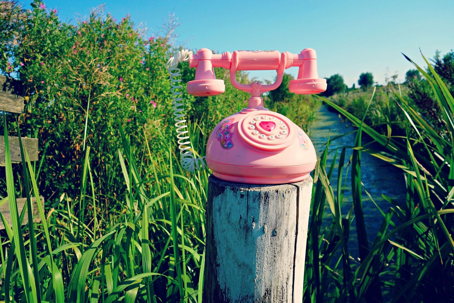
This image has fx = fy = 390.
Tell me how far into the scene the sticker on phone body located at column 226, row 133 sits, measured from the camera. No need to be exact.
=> Roughly 473 mm.
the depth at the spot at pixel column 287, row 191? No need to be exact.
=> Approximately 450 mm.
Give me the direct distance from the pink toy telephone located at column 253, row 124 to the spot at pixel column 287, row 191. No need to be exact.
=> I'd say 91 mm.
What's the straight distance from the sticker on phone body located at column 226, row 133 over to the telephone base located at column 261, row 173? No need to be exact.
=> Approximately 69 mm.
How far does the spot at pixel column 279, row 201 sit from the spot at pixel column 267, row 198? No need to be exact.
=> My estimate is 15 mm.
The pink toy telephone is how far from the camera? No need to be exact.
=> It's roughly 474 mm from the lens.
